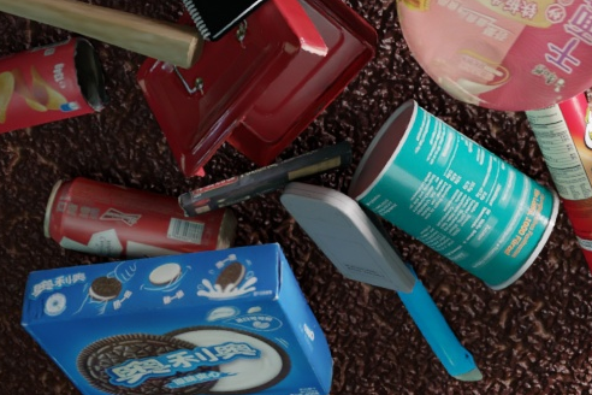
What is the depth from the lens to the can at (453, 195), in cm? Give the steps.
Edges: (371, 140), (540, 250)
Real span parallel to the image plane ≈ 17.1 cm
Span in the image = √((540 - 371)² + (250 - 140)²) = 202 px
Focal length ≈ 1100 px
Distance = focal length · real span / span in the image = 1100 · 17.1 / 202 = 93.1 cm
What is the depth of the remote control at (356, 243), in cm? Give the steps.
Edges: (303, 183), (398, 292)
Real span parallel to the image plane ≈ 12.6 cm
Span in the image = √((398 - 303)² + (292 - 183)²) = 145 px
Distance = focal length · real span / span in the image = 1100 · 12.6 / 145 = 95.6 cm
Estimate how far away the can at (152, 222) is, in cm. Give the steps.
Edges: (46, 207), (231, 246)
Real span parallel to the image plane ≈ 17.4 cm
Span in the image = √((231 - 46)² + (246 - 207)²) = 189 px
Distance = focal length · real span / span in the image = 1100 · 17.4 / 189 = 101.3 cm
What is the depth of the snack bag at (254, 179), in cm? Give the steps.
Edges: (181, 208), (352, 151)
Real span parallel to the image plane ≈ 15.5 cm
Span in the image = √((352 - 181)² + (208 - 151)²) = 180 px
Distance = focal length · real span / span in the image = 1100 · 15.5 / 180 = 94.7 cm
